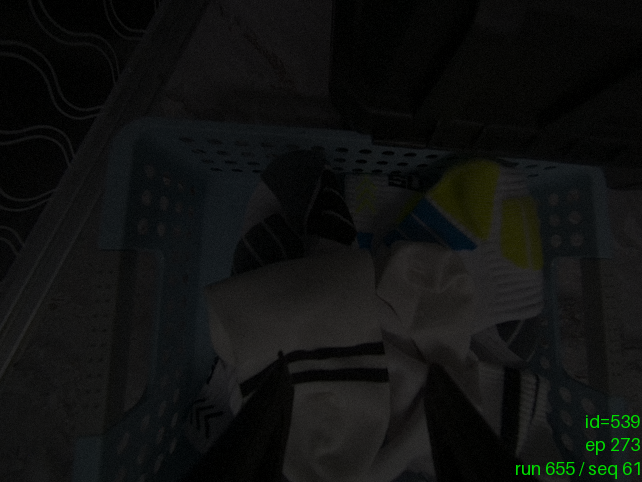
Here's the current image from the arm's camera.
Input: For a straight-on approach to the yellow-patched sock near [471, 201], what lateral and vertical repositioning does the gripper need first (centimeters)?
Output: right 6.7, then up 2.9
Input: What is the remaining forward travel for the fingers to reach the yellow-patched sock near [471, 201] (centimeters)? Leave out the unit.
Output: 8.8
